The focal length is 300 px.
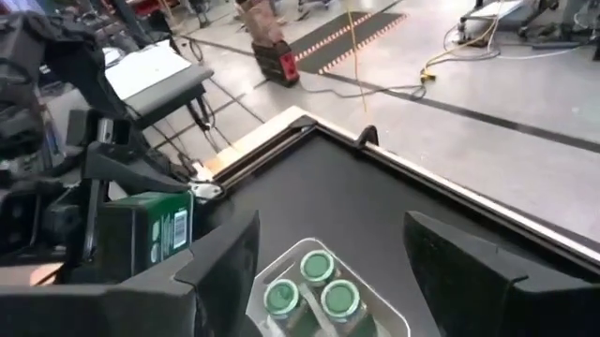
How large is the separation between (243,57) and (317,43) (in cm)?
102.2

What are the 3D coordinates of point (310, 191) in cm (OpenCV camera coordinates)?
(1.8, 4.6, 65.6)

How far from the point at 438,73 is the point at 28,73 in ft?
9.019

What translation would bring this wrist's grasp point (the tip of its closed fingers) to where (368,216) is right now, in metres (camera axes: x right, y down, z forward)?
(0.112, 0.068, 0.454)

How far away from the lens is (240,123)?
277.8cm

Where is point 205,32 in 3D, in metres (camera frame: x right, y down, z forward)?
(-1.608, -2.291, 5.022)

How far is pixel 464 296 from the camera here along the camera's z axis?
7.2 centimetres

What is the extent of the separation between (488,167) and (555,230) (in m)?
0.460

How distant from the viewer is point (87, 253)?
0.816 feet

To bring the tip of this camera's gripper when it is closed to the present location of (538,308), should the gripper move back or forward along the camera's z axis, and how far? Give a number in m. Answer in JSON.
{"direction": "back", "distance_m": 0.057}

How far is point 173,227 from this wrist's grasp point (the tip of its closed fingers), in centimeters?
18.0

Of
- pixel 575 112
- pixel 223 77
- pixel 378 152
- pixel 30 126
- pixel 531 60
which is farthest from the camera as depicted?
pixel 223 77

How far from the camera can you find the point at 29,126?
0.280 m

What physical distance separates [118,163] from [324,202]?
1.413ft

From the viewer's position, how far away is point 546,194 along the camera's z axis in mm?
1448

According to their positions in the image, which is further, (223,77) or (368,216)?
(223,77)

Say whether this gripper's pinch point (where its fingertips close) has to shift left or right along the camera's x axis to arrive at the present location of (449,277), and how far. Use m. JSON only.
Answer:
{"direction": "right", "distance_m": 0.028}

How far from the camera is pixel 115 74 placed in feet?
3.288

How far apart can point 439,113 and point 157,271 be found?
235.9 cm

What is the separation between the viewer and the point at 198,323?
6.2 centimetres

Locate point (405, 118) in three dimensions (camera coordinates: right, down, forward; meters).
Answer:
(0.752, -0.377, 2.216)

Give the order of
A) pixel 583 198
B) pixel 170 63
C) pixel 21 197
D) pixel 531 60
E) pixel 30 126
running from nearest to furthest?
pixel 21 197 < pixel 30 126 < pixel 170 63 < pixel 583 198 < pixel 531 60

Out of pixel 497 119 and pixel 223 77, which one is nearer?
pixel 497 119

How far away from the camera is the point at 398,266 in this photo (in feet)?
1.561

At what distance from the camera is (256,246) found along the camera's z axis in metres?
0.105

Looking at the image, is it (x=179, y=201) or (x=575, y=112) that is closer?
(x=179, y=201)

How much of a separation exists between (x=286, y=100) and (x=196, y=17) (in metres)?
3.351
